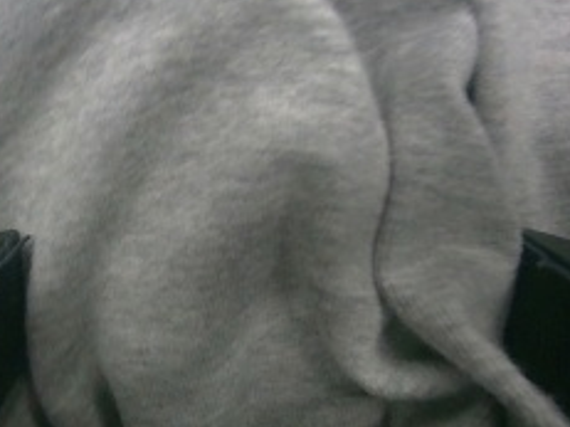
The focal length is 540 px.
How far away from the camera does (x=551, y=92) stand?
0.094 m

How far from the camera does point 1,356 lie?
0.081 meters

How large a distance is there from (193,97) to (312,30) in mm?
23

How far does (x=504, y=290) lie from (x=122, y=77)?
7.4 cm

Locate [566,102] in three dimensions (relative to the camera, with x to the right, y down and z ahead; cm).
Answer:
(4.5, -1.8, 9.4)

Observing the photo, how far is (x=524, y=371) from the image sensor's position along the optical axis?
0.300ft

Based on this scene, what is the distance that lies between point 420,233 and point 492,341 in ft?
0.069

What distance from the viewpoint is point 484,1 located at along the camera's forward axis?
0.094m

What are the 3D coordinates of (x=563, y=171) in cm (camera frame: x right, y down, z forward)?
(4.5, -0.7, 9.6)

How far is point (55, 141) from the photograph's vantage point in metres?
0.093

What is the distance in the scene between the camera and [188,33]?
89 mm

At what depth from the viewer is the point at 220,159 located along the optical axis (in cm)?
9.0

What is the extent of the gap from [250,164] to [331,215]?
1.6cm

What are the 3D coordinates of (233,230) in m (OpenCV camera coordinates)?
(-0.009, 0.003, 0.091)

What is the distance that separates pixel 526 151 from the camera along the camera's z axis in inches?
3.74

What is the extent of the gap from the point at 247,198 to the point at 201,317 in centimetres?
2.2

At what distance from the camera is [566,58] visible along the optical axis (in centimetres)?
9.4
